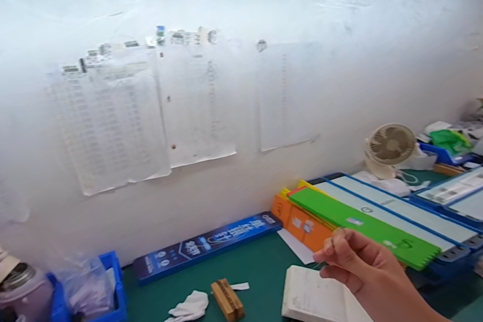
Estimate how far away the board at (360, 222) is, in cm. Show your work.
Edges: (292, 191), (431, 261)
Physical size ≈ 39.0 cm
Size in pixels = sqrt((431 - 292)^2 + (261 - 191)^2) = 156 px
Focal length ≈ 260 px
Depth = focal length * physical size / size in pixels = 260 * 39.0 / 156 = 65.0 cm
